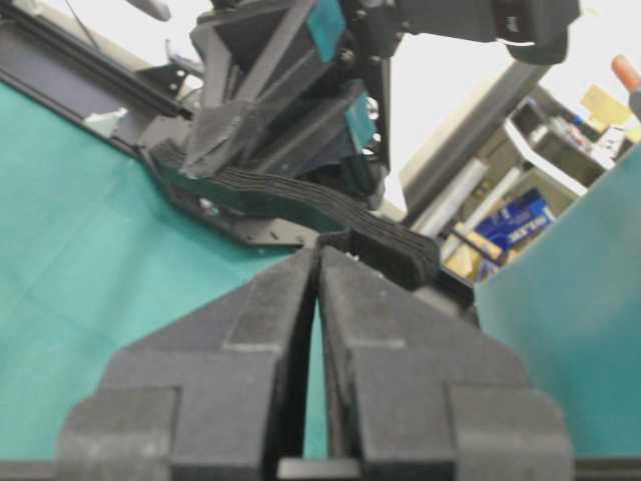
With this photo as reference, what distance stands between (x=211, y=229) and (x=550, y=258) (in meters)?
0.438

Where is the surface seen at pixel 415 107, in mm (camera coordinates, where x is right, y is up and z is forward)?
(408, 586, 2715)

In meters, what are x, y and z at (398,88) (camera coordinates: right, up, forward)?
(0.331, 0.654, 2.666)

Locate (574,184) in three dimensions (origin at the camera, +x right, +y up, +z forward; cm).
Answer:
(95.3, 23.3, 240.3)

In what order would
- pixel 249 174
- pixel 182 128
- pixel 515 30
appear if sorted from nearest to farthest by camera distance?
pixel 249 174, pixel 515 30, pixel 182 128

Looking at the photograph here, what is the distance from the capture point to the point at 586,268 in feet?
2.484

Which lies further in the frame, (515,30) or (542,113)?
(542,113)

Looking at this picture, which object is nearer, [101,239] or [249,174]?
[249,174]

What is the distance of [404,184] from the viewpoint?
2.869 metres

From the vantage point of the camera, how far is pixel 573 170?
2468 millimetres

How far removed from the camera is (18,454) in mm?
77

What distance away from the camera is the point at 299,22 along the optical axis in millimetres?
225

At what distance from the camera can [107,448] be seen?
0.252 ft

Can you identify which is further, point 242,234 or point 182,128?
point 182,128

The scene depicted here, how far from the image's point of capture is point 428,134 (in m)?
2.791

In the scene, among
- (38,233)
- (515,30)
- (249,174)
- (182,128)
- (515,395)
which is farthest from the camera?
(182,128)

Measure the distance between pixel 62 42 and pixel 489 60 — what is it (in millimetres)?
2122

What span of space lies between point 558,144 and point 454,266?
0.627 meters

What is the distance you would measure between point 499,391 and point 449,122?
2766 mm

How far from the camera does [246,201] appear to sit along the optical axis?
209mm

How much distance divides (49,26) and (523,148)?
1.924m

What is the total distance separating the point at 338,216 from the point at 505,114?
8.682 ft

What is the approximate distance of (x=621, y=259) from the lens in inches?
28.07
